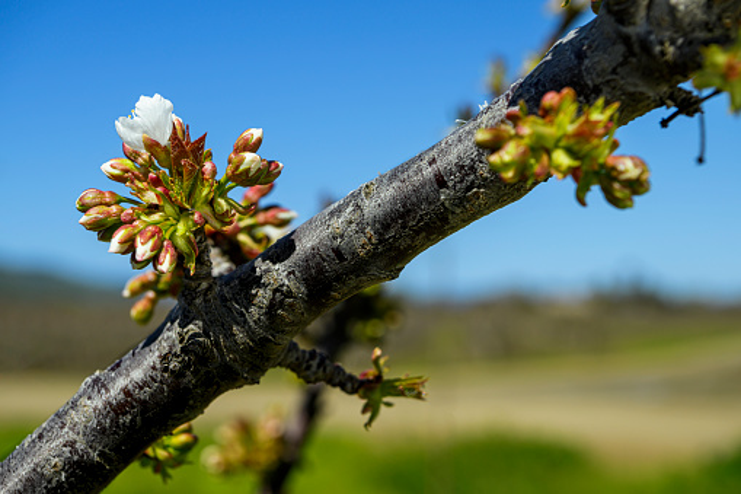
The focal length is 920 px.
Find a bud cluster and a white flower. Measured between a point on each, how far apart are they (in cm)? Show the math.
Bud cluster: at (169, 188), depth: about 25.1 cm
White flower: at (147, 123), depth: about 24.8 cm
Difference across the image: about 1.8 cm
Depth difference = 25.1 - 24.8 = 0.3 cm
Distance = sqrt(difference across the image^2 + depth difference^2) = sqrt(1.8^2 + 0.3^2) = 1.8 cm
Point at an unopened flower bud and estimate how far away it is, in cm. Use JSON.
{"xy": [96, 198], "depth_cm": 26.0}
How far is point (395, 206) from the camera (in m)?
0.236
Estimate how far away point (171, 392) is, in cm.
25.7
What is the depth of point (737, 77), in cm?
19.3
